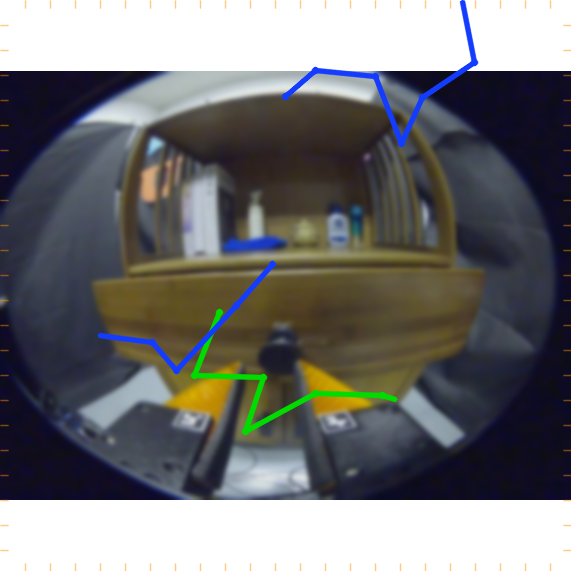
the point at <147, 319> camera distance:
181 mm
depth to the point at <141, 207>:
757 mm
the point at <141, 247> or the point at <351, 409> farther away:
the point at <141, 247>
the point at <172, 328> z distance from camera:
183 mm
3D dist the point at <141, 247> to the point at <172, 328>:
969 mm
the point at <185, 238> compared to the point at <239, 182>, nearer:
the point at <185, 238>
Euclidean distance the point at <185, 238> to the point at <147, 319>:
330 mm
